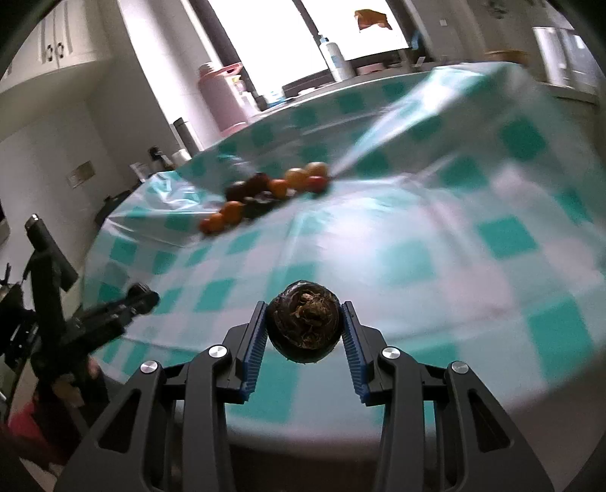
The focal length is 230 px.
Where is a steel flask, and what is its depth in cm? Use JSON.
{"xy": [184, 134], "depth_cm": 73.7}
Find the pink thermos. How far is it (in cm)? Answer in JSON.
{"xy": [222, 98], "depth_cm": 66.3}
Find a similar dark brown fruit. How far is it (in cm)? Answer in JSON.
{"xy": [305, 326], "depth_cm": 9.6}
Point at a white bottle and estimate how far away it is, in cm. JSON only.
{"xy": [333, 57], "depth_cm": 80.7}
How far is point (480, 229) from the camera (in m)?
0.181
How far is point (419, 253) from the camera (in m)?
0.199
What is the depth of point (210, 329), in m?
0.233
